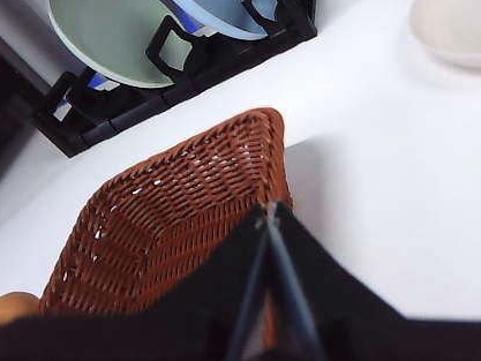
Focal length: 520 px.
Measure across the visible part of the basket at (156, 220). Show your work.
Real size ≈ 20.4 cm
Edge pixels: (39, 307), (282, 133)
Size in the image = √((282 − 39)² + (307 − 133)²) = 299 px
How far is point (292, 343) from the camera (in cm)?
9.3
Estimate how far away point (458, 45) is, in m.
0.417
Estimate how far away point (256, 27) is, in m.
0.614
